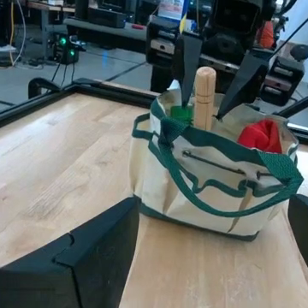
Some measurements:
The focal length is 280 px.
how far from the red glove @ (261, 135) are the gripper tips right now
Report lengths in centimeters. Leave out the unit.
20
